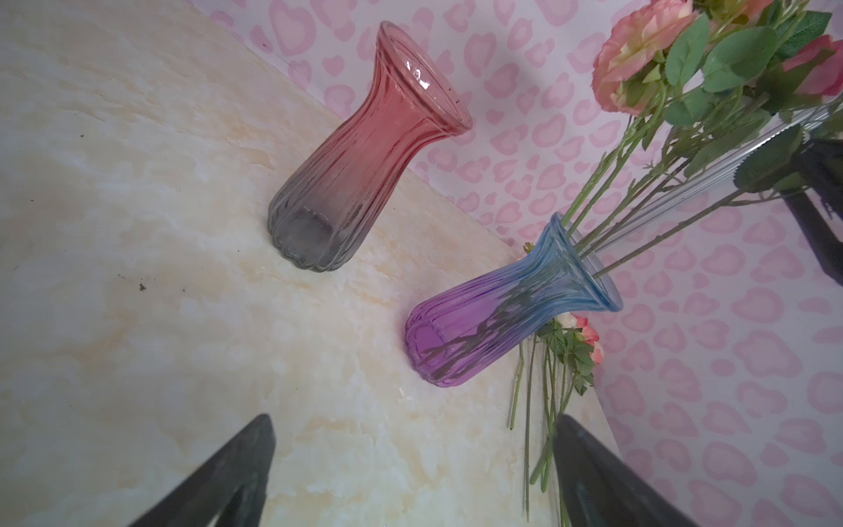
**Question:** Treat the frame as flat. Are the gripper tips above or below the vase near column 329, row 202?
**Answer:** below

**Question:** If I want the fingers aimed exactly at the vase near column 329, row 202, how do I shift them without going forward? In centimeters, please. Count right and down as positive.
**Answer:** -7.2, -1.2

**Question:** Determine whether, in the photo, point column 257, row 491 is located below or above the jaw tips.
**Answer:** below

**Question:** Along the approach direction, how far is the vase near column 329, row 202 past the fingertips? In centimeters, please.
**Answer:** 21.1

